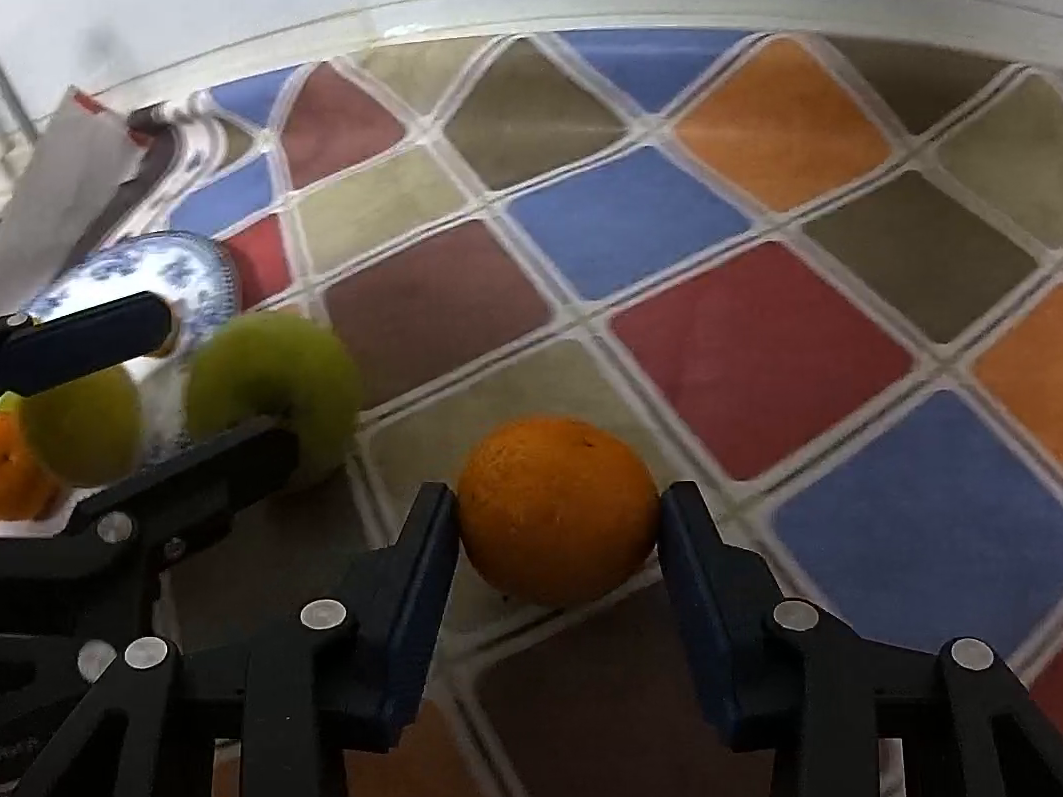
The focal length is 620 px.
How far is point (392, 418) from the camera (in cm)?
17.5
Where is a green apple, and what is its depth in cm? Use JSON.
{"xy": [285, 368], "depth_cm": 14.0}
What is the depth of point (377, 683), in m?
0.067
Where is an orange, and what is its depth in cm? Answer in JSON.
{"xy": [557, 499], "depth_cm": 10.8}
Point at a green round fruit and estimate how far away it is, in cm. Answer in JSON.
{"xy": [79, 427], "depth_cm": 15.0}
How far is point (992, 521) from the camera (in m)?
0.120
